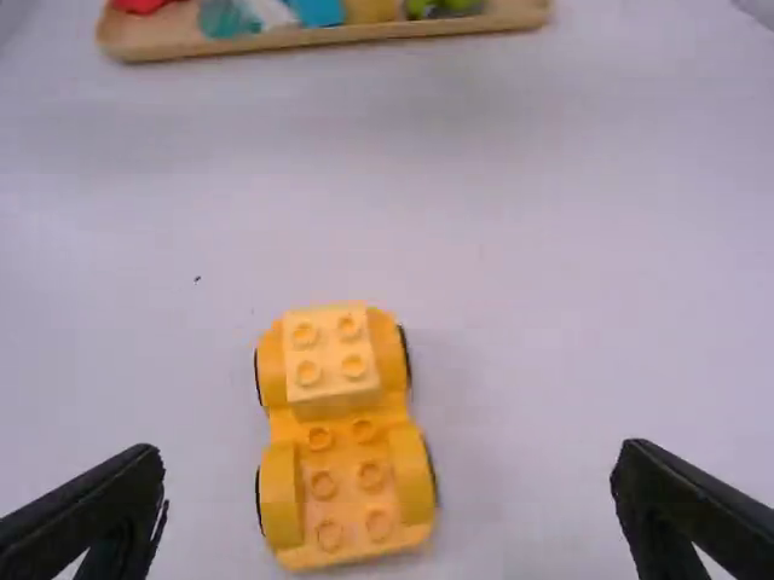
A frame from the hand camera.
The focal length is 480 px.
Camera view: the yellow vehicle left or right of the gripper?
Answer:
Left
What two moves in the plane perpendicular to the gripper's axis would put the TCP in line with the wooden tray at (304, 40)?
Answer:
0.069 metres to the left and 0.092 metres up
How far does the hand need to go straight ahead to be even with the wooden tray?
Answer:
0.354 metres
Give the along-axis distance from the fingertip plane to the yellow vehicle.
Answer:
0.050 metres
